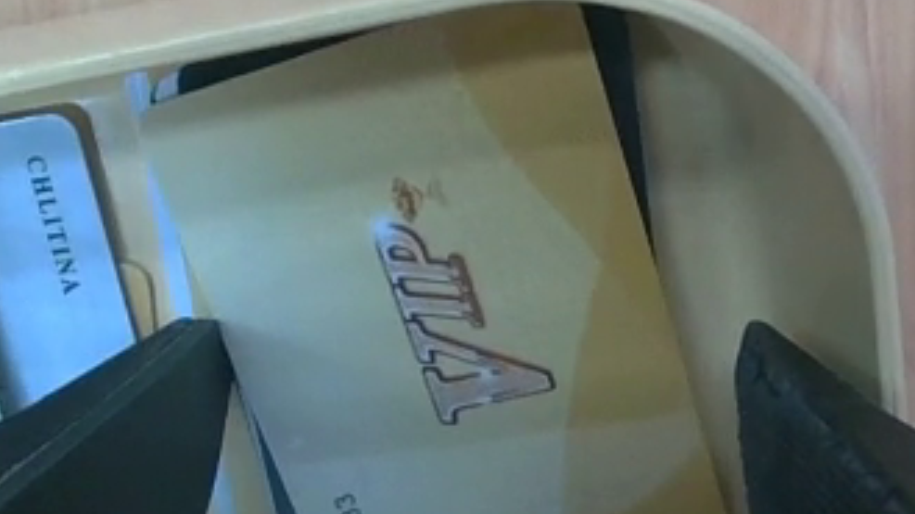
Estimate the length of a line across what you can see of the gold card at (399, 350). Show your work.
Actual size ≈ 5.4 cm
Opposite edges: (248, 400), (652, 268)
Apparent size = √((652 − 248)² + (400 − 268)²) = 425 px
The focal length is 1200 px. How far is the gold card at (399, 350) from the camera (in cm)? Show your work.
Distance from the camera = focal length × actual size ÷ apparent size = 1200 × 5.4 ÷ 425 = 15.2 cm
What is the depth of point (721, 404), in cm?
16.2
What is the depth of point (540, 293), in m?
0.15
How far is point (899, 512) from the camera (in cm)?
8.6
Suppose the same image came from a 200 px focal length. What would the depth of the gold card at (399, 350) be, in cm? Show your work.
Distance from the camera = focal length × actual size ÷ apparent size = 200 × 5.4 ÷ 425 = 2.5 cm
